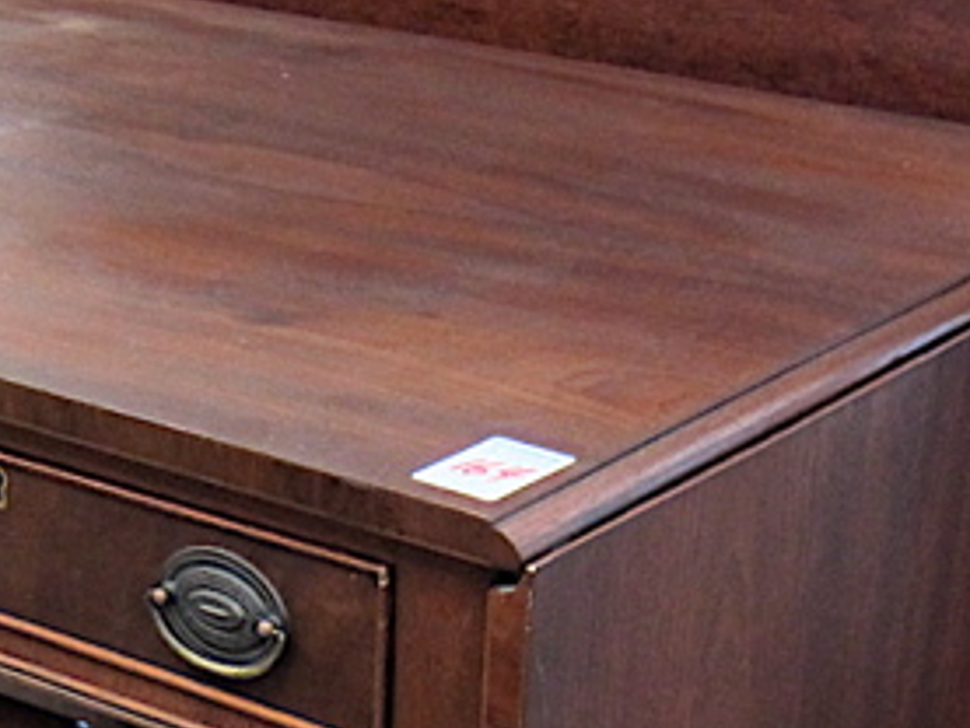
### Along whichever side is longest, how long is the white price tag seen at column 492, row 470?
A. 0.04 metres B. 0.09 metres C. 0.06 metres
C.

### How far is the table top seen at column 190, row 225 from where the picture was taken?
A. 1.79 metres B. 1.00 metres
A.

